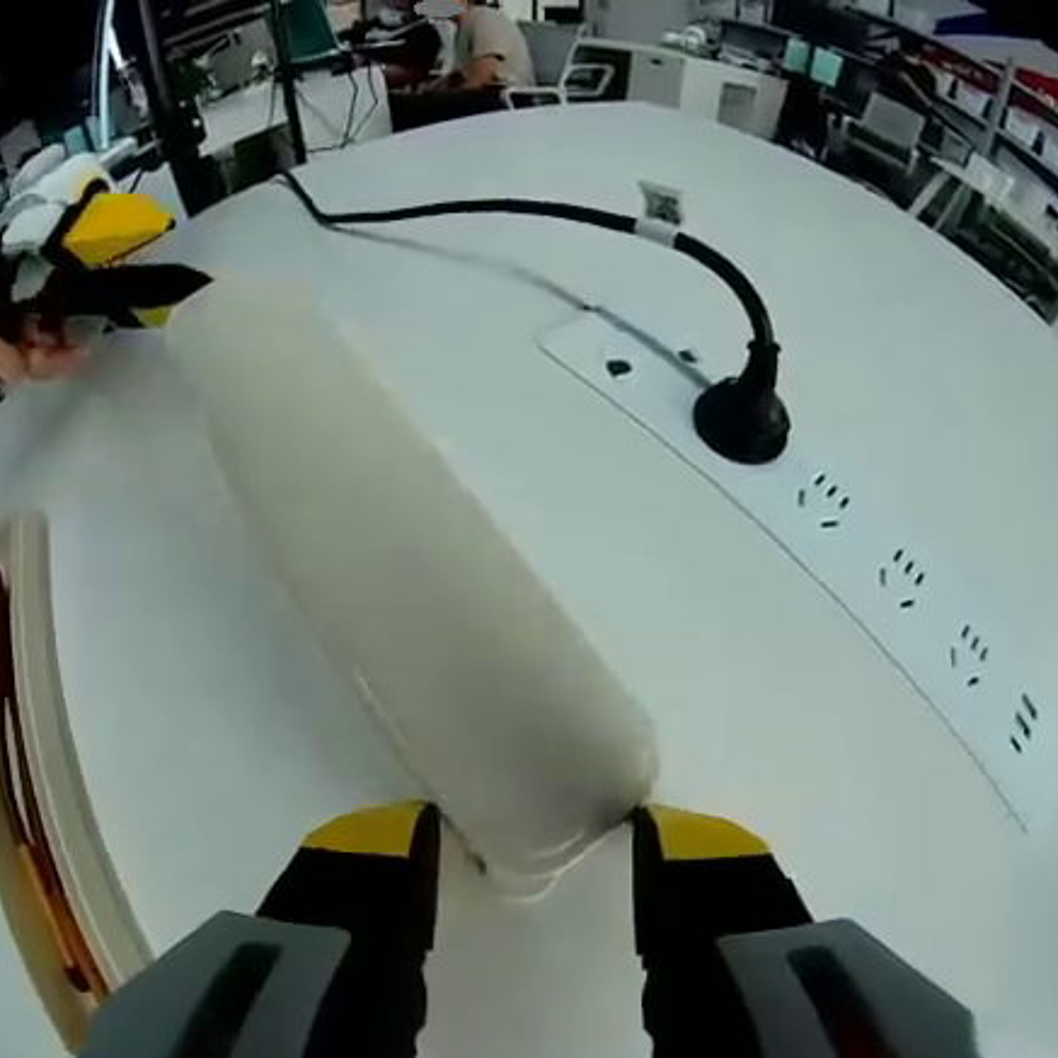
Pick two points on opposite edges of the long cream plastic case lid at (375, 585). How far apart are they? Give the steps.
Real size ≈ 6.4 cm
Opposite edges: (316, 630), (483, 505)
Size in pixels = √((483 - 316)² + (630 - 505)²) = 209 px
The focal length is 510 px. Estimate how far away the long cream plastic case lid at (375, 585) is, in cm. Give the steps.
Distance from the camera = focal length · real size / size in pixels = 510 · 6.4 / 209 = 15.6 cm
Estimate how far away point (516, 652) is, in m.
0.134
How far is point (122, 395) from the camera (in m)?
0.197
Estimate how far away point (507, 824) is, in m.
0.116
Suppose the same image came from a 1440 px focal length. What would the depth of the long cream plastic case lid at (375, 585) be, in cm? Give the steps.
Distance from the camera = focal length · real size / size in pixels = 1440 · 6.4 / 209 = 44.1 cm
